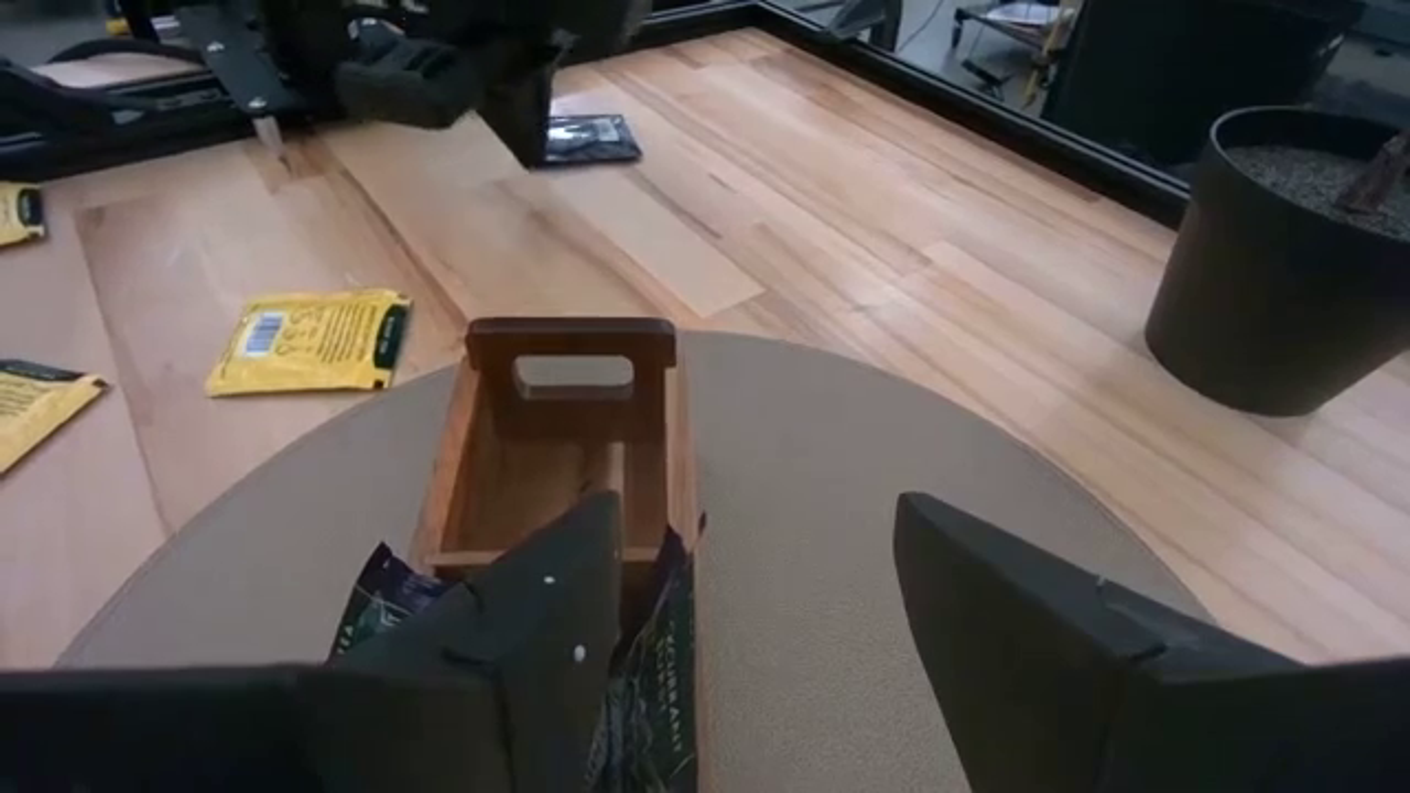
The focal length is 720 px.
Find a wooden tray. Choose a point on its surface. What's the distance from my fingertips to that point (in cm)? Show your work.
Where the fingertips would meet: at (767, 522), depth ≈ 10.9 cm
Wooden tray: at (556, 437), depth ≈ 26.9 cm
Forward = object depth - fingertip depth = 26.9 - 10.9 = 16.0 cm
Right of the fingertips ≈ -6.4 cm
Down from the fingertips ≈ -0.5 cm
Distance = √(forward² + right² + down²) = √(16.0² + (-6.4)² + (-0.5)²) = 17.2 cm
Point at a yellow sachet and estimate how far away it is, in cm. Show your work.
Location: (316, 342)
Opposite edges: (228, 346), (402, 338)
Size in pixels = √((402 - 228)² + (346 - 338)²) = 174 px
True size ≈ 7.4 cm
Depth = focal length × true size / size in pixels = 720 × 7.4 / 174 = 30.6 cm
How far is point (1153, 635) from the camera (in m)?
0.06
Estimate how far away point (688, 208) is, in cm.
41.9
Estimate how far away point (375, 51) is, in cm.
30.1
